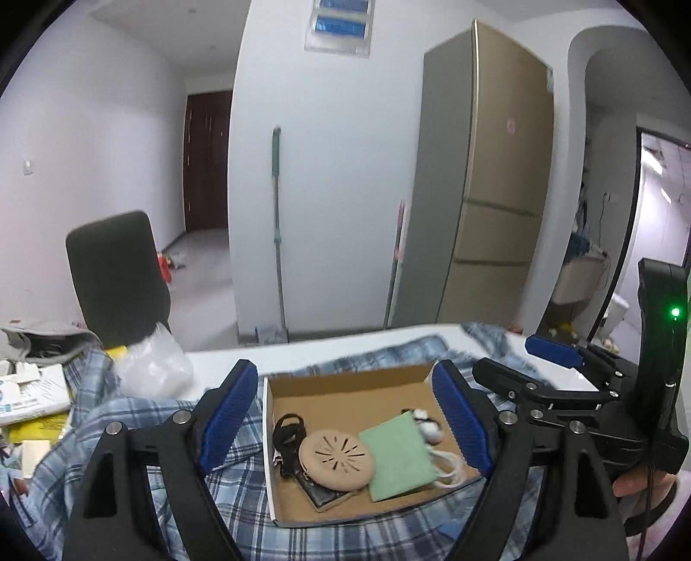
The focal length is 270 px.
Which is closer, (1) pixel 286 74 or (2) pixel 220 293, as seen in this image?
(1) pixel 286 74

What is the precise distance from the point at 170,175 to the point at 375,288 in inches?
122.00

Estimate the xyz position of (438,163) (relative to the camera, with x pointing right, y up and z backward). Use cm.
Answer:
(42.1, 57.7, -104.6)

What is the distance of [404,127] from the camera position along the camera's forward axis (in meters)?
1.16

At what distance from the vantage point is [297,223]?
50.45 inches

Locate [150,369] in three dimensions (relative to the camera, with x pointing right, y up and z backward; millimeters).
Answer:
(-255, -103, -267)

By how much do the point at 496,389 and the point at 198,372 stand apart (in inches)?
15.51

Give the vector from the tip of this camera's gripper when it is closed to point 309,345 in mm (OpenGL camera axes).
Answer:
(-61, -58, -319)

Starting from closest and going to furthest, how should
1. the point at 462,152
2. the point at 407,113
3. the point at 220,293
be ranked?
1. the point at 462,152
2. the point at 407,113
3. the point at 220,293

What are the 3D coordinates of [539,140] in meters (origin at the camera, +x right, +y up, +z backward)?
(0.870, 0.673, -0.802)

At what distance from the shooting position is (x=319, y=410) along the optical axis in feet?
1.04

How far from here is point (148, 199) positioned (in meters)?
2.20

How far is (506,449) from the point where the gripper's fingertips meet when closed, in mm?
91

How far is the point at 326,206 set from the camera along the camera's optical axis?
1278 millimetres

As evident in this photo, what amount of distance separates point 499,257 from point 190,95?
13.888ft

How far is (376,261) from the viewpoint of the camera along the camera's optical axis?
4.838 feet

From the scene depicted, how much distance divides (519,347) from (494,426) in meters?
0.54

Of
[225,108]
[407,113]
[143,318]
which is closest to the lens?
[143,318]

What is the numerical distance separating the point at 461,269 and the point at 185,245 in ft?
10.88

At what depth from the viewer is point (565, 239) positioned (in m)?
1.19

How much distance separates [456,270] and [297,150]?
35.57 inches

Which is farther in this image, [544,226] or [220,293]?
[220,293]

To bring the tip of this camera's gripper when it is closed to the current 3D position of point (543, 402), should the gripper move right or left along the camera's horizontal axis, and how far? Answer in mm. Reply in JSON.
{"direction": "right", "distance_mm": 104}

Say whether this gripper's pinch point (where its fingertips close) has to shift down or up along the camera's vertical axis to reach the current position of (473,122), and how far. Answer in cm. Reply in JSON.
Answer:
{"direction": "up", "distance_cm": 66.4}

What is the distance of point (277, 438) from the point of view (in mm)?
242

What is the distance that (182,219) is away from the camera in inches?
131.15
